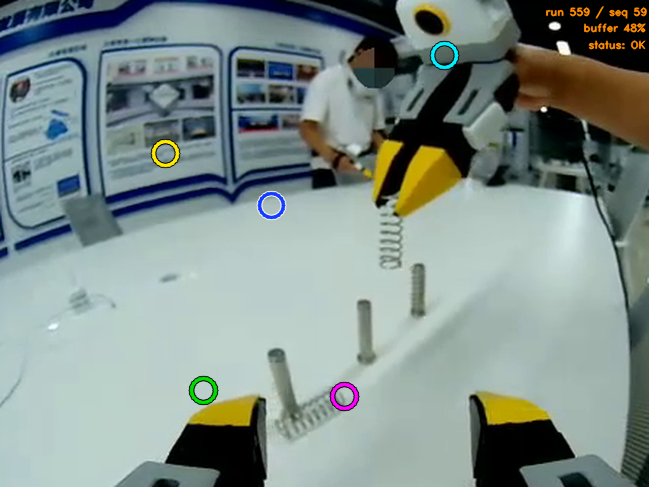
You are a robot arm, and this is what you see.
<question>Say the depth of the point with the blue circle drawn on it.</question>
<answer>Approximately 1.042 metres</answer>
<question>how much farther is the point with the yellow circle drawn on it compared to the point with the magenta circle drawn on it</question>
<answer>Approximately 1.671 metres</answer>
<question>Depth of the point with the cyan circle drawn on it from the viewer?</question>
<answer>Approximately 0.185 metres</answer>
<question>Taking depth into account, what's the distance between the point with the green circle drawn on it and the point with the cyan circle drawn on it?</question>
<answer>Approximately 0.330 metres</answer>
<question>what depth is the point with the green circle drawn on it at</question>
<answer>Approximately 0.225 metres</answer>
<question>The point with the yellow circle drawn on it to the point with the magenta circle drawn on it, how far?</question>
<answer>Approximately 2.158 metres</answer>
